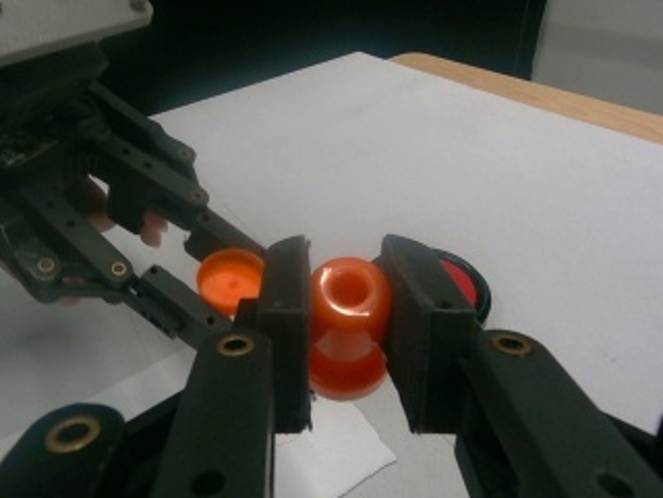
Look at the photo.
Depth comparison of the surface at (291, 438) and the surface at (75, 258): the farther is the surface at (291, 438).
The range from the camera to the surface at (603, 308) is 235 millimeters.
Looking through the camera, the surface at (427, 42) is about 1048 millimeters away.
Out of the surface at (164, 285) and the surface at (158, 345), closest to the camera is the surface at (164, 285).
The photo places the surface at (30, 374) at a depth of 225 millimeters.
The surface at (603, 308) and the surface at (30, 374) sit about 298 millimeters from each other.
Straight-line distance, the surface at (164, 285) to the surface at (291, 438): 88 millimeters.
